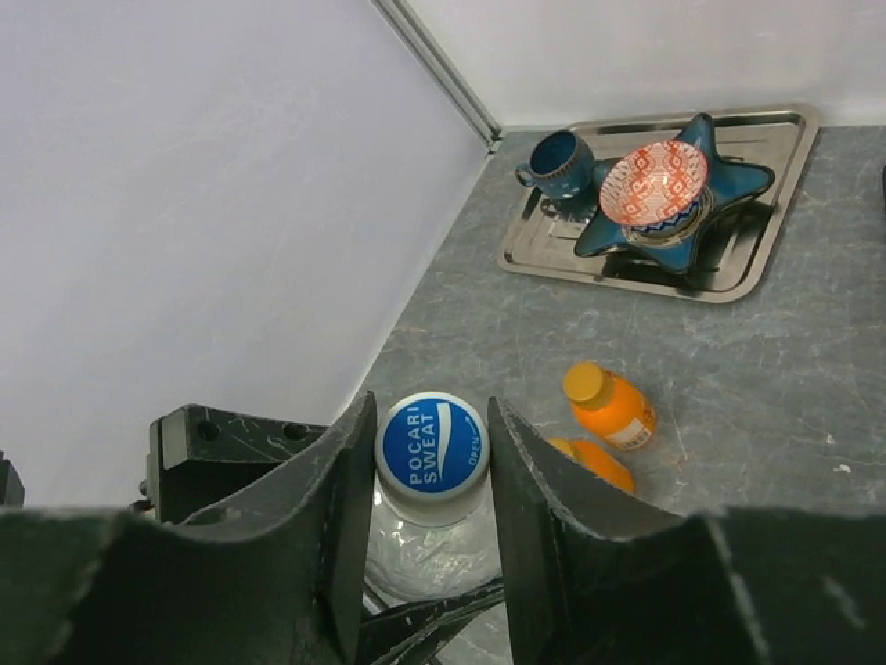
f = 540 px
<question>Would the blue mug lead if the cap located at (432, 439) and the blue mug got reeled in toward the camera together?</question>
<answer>no</answer>
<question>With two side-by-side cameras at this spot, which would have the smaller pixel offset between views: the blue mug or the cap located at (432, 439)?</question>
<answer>the blue mug</answer>
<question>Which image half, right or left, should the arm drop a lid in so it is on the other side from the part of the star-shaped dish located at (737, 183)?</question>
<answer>left</answer>
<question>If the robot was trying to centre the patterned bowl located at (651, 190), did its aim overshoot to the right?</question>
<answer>no</answer>
